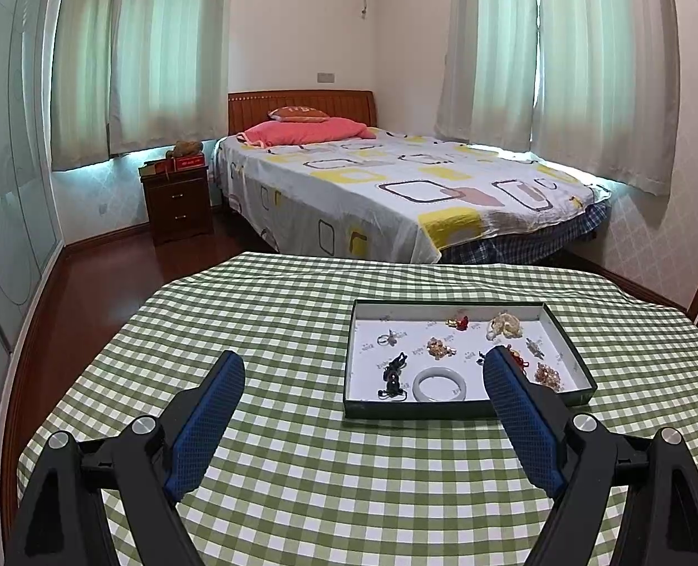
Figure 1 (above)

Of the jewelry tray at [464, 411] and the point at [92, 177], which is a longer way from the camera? The point at [92, 177].
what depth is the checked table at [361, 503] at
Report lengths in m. 0.284m.
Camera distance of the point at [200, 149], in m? 2.004m.
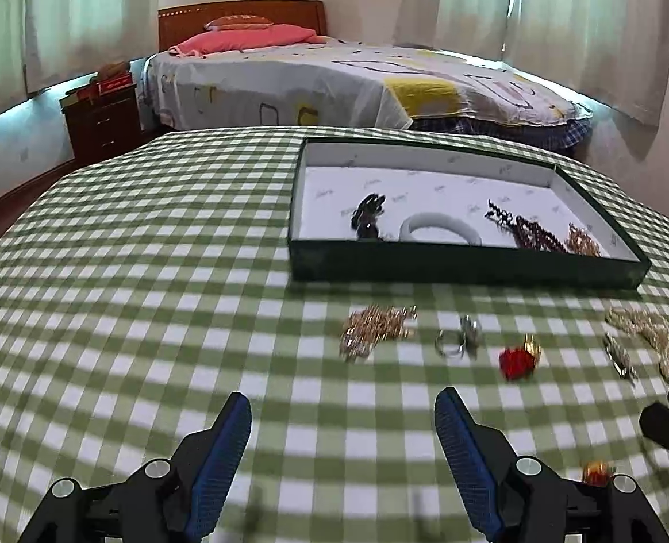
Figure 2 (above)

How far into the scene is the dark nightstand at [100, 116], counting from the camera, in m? 1.551m.
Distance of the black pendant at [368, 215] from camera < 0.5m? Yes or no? Yes.
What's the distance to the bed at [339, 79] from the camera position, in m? 0.664m.
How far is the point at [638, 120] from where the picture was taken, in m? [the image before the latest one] 1.085m.
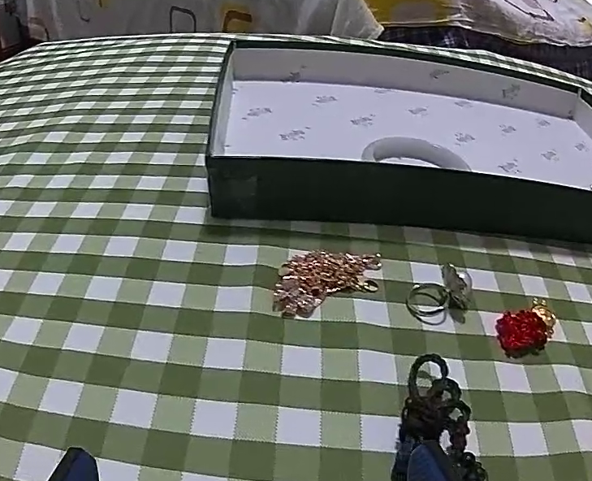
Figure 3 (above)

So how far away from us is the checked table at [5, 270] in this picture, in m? 0.209m.
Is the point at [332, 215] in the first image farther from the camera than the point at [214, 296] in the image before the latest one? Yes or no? Yes.
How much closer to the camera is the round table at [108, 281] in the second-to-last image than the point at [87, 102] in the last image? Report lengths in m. 0.128m.
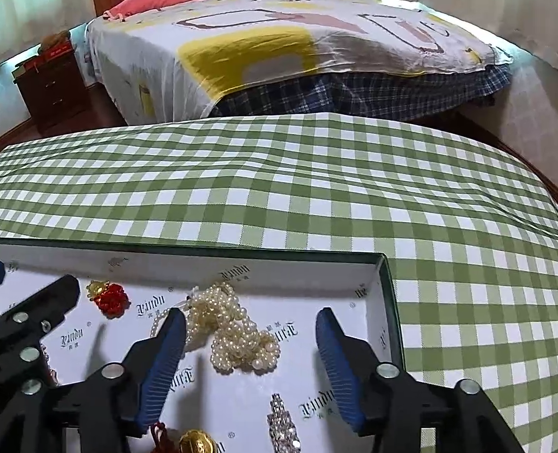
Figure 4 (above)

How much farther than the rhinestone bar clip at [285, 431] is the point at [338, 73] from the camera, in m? 0.344m.
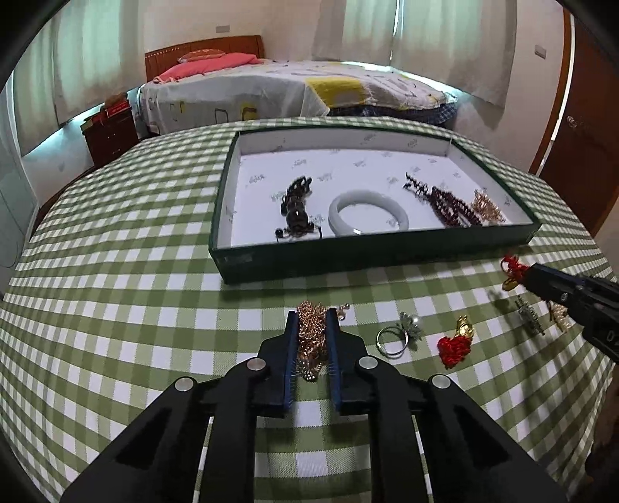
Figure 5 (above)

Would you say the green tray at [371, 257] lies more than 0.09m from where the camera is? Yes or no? Yes.
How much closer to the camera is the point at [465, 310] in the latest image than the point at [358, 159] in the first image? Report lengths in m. 1.387m.
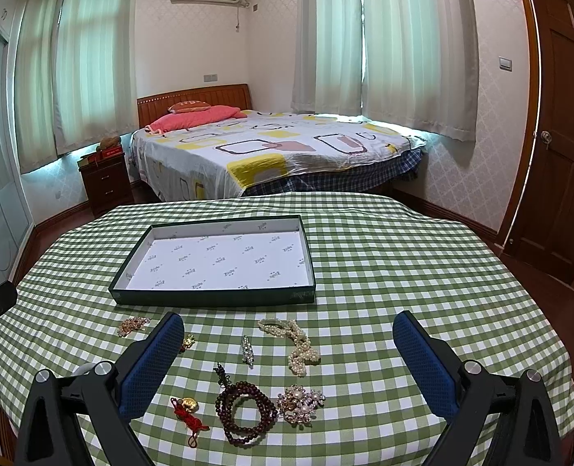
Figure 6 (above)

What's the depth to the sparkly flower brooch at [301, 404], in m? 0.218m.
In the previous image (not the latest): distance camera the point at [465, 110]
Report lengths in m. 1.181m.
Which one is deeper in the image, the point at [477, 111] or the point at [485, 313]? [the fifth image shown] The point at [477, 111].
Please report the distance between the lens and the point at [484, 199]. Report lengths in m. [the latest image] 1.318m.
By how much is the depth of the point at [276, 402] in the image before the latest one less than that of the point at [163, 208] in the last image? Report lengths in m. 0.645m.
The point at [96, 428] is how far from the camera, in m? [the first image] 0.324m.
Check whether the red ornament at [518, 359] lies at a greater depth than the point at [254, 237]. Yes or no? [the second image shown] No.
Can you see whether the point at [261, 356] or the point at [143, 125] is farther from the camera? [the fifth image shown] The point at [143, 125].
